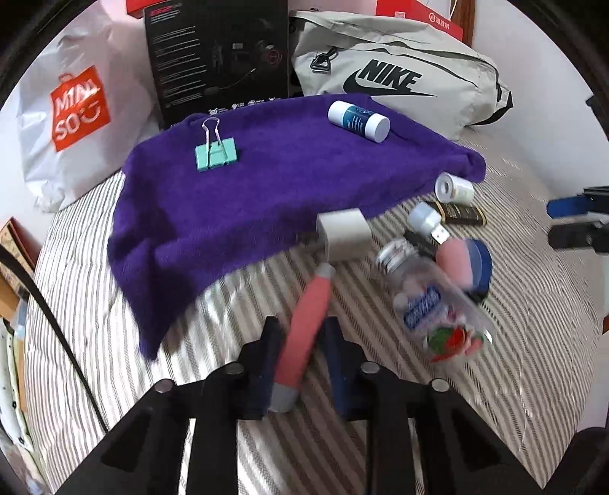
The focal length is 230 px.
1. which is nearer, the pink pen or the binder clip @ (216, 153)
pink pen
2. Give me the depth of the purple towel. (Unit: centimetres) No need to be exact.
12
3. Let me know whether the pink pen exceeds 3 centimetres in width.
no
